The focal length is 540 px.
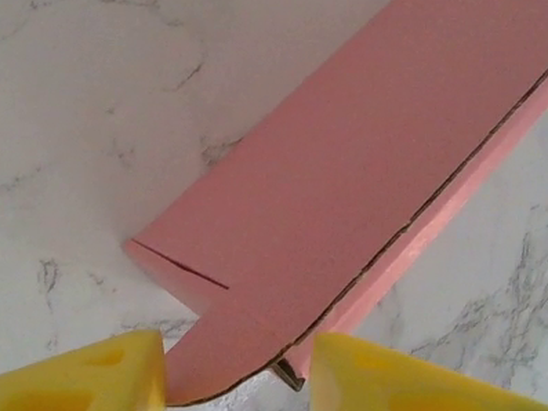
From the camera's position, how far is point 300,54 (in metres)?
0.26

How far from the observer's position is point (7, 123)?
20.7cm

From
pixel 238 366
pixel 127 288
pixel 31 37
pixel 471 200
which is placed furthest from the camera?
pixel 471 200

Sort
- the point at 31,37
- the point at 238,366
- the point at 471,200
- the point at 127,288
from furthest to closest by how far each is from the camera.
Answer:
the point at 471,200, the point at 127,288, the point at 31,37, the point at 238,366

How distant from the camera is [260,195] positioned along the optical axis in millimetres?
167

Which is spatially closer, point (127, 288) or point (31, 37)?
point (31, 37)

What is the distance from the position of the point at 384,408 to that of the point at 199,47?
7.95 inches

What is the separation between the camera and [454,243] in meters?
0.30

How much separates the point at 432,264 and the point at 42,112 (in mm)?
211

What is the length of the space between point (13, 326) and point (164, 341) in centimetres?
6.4

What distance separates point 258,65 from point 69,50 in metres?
0.09

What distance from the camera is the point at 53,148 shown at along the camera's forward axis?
21.4cm

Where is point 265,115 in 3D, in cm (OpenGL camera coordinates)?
(-0.4, 4.3, -25.4)

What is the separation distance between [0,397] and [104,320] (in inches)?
6.53

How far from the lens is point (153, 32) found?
23.0cm

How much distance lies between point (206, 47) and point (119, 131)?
0.06m

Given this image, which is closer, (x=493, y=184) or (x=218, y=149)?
(x=218, y=149)

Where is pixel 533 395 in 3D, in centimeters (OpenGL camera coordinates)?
(15.5, -11.3, -33.6)

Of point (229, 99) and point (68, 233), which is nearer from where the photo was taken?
point (68, 233)

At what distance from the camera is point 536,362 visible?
13.21 inches

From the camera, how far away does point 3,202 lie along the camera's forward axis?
0.21 m

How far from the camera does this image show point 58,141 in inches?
8.48

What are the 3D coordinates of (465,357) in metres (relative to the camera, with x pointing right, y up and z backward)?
(0.107, -0.085, -0.312)
